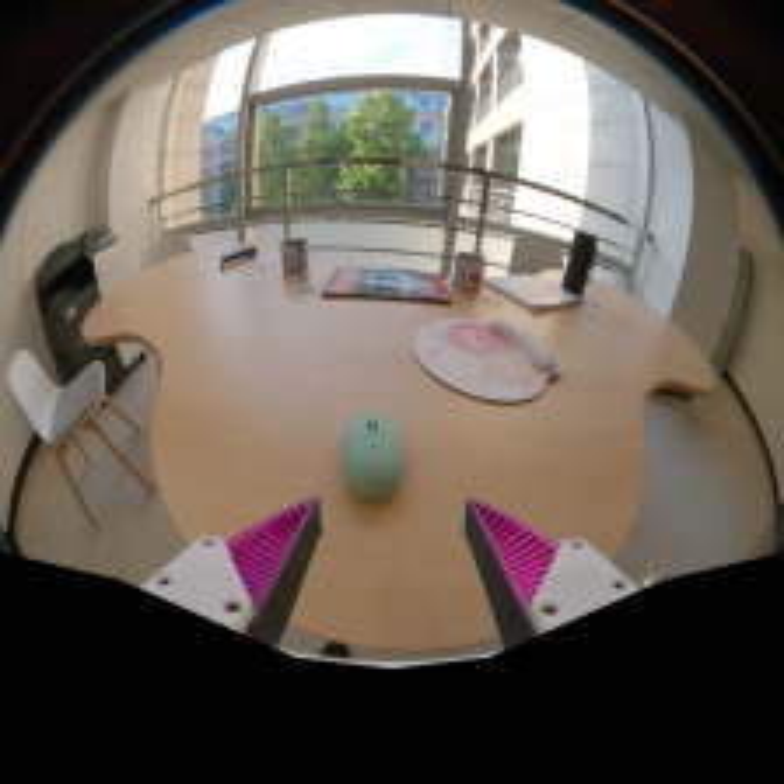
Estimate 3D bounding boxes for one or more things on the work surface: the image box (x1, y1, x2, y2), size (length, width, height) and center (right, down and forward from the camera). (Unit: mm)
- green computer mouse: [343, 413, 402, 500]; [88, 53, 30]; [-19, 62, 291] mm

